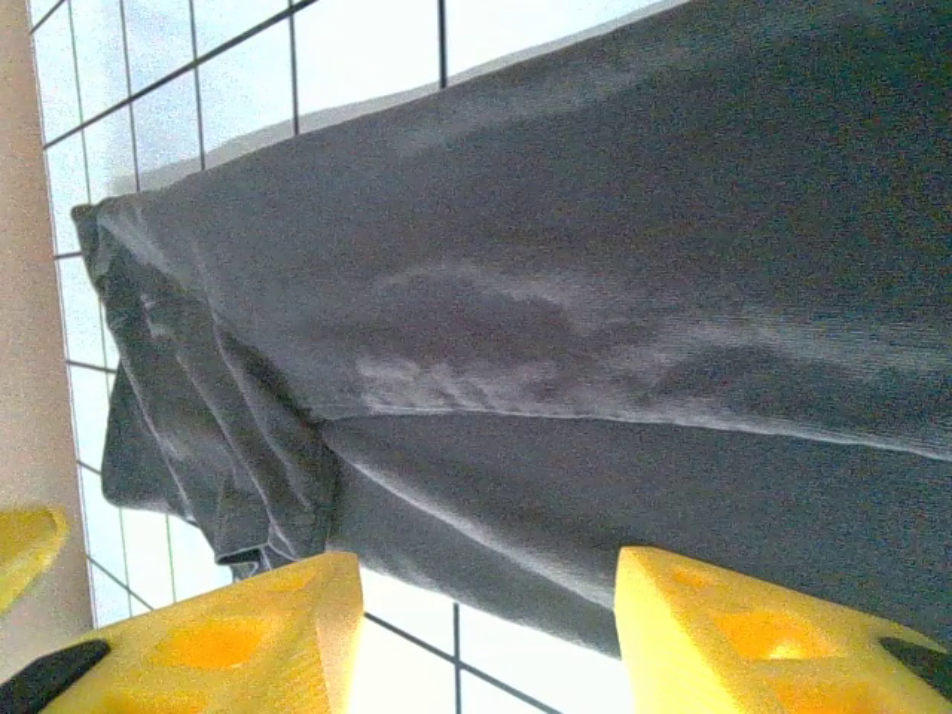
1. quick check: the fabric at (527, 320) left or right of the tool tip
right
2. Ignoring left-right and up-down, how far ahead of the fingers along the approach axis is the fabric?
~120 millimetres
